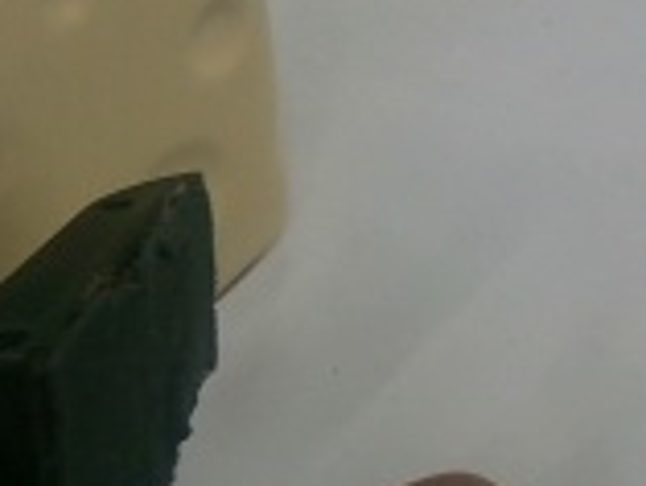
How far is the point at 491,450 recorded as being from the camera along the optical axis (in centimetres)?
20.2

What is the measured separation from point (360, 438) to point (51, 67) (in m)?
0.11

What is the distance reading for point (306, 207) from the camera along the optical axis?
0.821 feet

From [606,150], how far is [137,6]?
154 millimetres

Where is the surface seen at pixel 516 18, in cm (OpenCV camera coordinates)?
(6.6, -7.7, 29.7)

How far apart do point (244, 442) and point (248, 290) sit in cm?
4.2

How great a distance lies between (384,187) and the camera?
25.3 cm

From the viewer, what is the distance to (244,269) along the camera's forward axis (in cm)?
23.8

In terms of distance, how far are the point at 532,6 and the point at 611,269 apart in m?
0.11

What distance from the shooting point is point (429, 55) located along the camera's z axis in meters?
0.29

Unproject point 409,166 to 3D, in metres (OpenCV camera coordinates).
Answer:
(0.026, -0.022, 0.258)

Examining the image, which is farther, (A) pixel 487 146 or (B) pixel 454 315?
(A) pixel 487 146

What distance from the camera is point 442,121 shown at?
0.27m

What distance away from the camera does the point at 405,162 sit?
0.26 metres

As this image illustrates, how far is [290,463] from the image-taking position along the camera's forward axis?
0.20 meters

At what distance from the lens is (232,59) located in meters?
0.18

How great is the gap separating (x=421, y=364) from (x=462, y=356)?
0.01 metres

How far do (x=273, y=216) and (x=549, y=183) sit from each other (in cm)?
8.0

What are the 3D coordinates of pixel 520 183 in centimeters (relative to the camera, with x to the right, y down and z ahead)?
(5.7, -1.7, 25.1)
